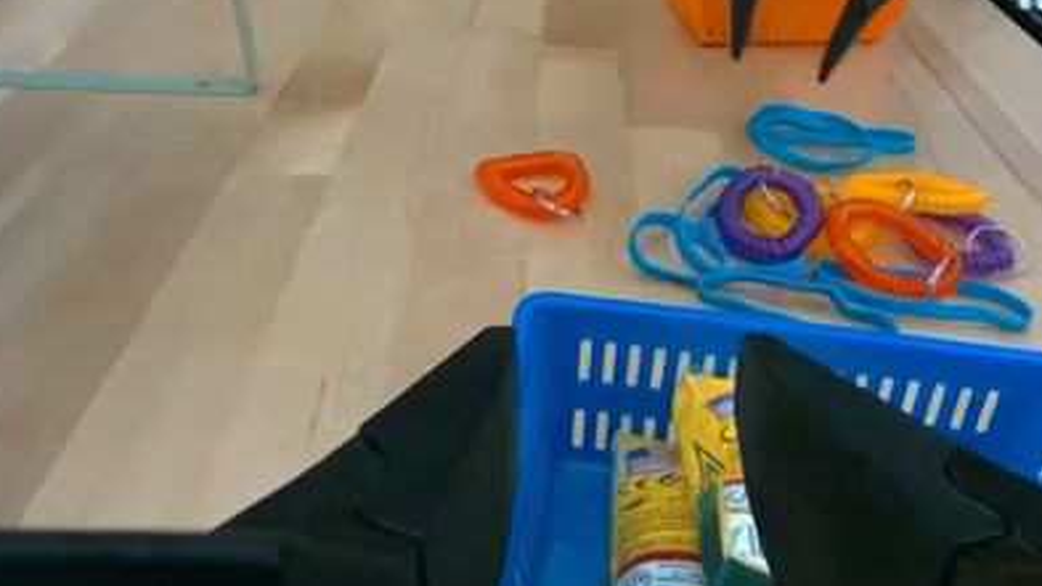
> Suppose the image is mirrored so that its left and right trade places. Is the purple coil at (759,247) then on the left or right side?
left
> Turn this picture through a full turn: is the orange coil at (855,210) then on the left or right of it?
right
